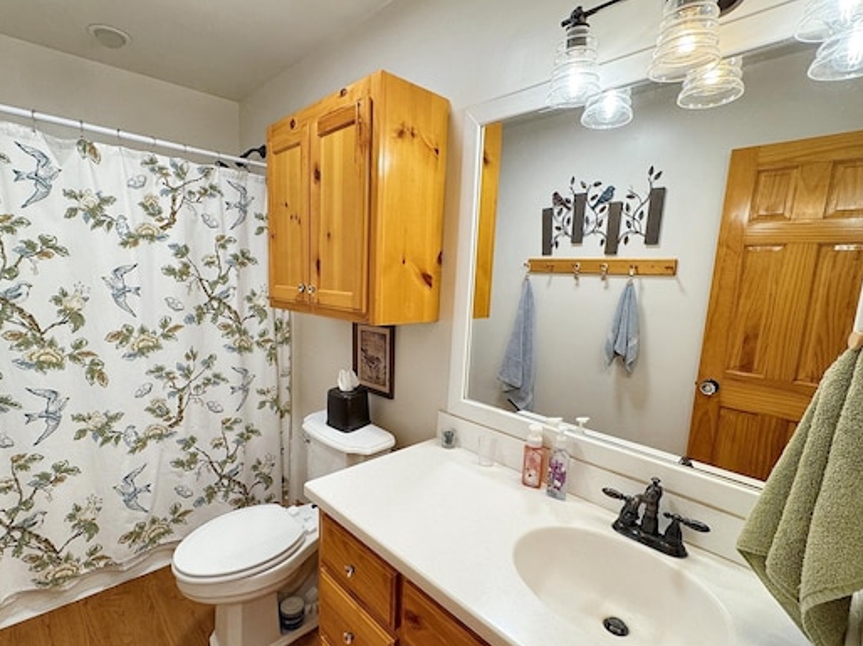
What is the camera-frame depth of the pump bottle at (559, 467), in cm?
114.6
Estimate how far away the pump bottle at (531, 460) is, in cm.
118.9
